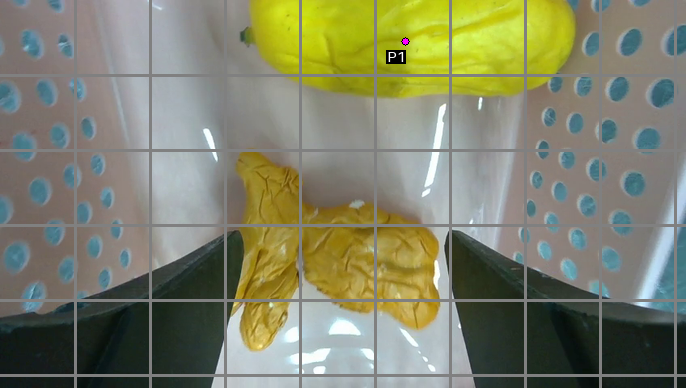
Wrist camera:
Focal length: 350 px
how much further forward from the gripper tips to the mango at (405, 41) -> 3.2 cm
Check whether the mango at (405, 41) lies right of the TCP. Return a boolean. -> True
